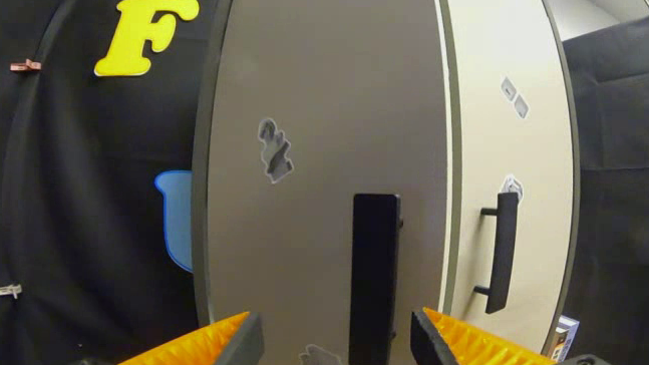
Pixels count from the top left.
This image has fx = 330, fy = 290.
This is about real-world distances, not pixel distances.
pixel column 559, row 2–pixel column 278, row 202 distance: 2325 mm
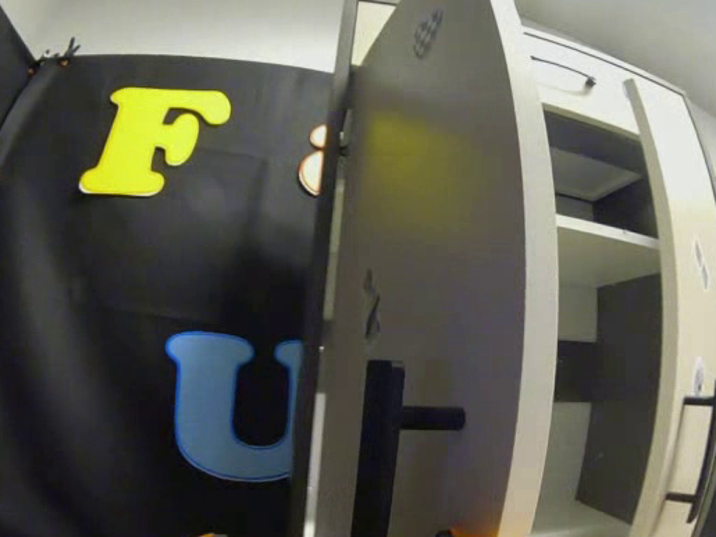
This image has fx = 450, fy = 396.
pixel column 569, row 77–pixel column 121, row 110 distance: 883 mm
